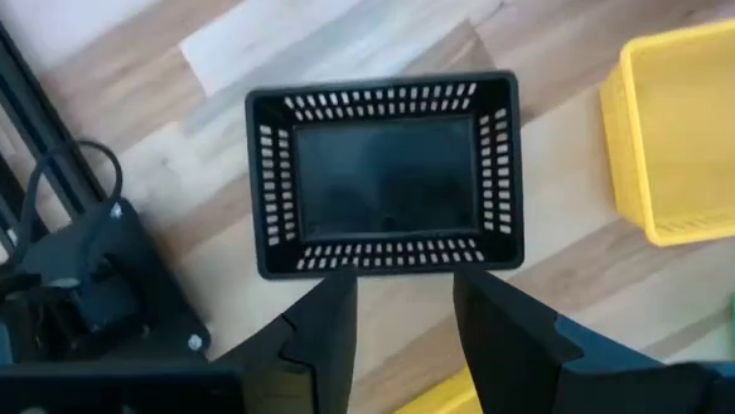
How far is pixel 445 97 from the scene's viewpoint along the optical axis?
0.838 ft

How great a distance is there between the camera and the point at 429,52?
0.28 m

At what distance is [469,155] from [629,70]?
4.08 inches

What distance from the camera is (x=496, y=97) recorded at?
0.813 feet

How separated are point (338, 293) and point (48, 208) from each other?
0.33 m

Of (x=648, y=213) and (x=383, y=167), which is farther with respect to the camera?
(x=383, y=167)

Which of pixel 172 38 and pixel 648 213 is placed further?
pixel 172 38

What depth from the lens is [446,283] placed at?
29.4 cm

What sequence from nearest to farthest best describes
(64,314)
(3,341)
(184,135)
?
1. (3,341)
2. (64,314)
3. (184,135)

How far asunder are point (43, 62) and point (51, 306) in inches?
7.96

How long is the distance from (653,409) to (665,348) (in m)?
0.32

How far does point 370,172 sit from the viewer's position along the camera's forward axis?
29.1 cm

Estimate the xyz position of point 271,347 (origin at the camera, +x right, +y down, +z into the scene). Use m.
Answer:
(-0.015, 0.022, 0.062)

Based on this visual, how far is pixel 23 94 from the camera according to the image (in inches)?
11.56

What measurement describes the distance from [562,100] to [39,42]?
0.38 meters

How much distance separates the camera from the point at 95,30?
29.9 cm

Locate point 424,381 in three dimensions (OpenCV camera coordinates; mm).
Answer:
(42, 129, 300)

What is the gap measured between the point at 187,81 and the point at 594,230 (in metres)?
0.31

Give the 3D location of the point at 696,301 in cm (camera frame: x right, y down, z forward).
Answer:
(23.1, 6.6, 28.3)

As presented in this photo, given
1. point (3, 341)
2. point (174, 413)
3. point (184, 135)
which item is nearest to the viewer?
point (174, 413)

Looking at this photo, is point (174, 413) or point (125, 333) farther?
point (125, 333)

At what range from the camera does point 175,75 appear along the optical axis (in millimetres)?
297

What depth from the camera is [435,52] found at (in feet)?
0.93
